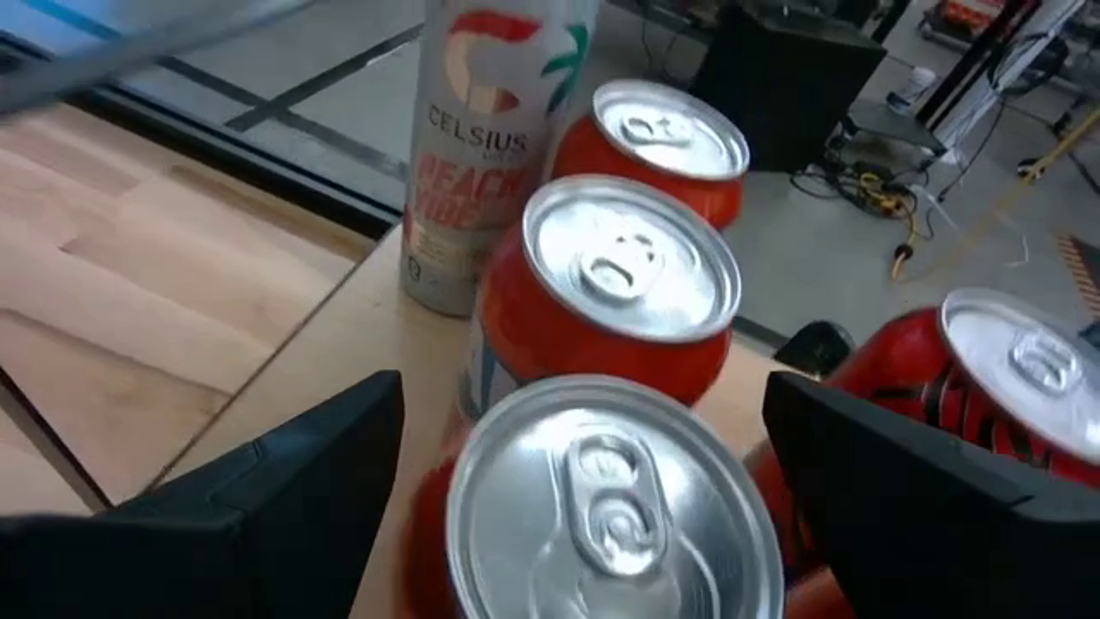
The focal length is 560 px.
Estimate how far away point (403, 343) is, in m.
0.246
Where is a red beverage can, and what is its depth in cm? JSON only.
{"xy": [609, 298], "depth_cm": 12.1}
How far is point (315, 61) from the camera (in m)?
2.030
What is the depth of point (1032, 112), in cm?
366.2
